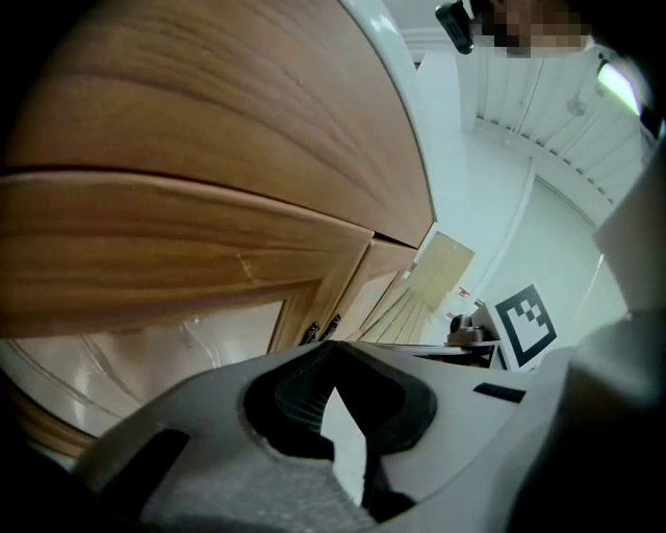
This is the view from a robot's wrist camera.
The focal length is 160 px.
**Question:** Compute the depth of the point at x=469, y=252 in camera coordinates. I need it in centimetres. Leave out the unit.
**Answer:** 171

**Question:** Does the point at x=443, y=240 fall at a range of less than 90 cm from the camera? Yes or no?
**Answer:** no

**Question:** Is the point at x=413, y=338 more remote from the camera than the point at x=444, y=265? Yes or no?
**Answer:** no

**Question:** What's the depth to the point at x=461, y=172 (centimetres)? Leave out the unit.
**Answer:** 168

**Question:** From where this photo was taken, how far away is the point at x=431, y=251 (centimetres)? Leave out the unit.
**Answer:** 201

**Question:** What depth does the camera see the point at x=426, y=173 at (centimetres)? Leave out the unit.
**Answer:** 14

